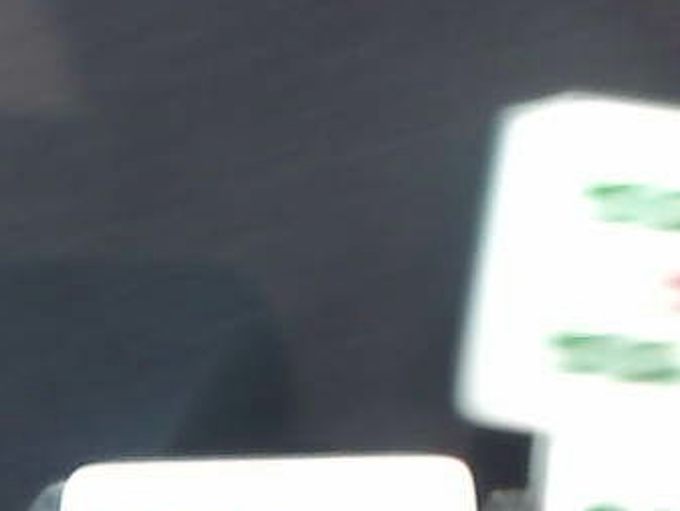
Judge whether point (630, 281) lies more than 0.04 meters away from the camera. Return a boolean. true
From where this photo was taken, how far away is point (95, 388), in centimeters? 12.6 centimeters
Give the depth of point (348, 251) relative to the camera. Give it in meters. 0.117 meters
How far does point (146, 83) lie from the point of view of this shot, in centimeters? 11.5 centimeters
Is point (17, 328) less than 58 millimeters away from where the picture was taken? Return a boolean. false
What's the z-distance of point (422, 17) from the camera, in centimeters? 10.9 centimeters
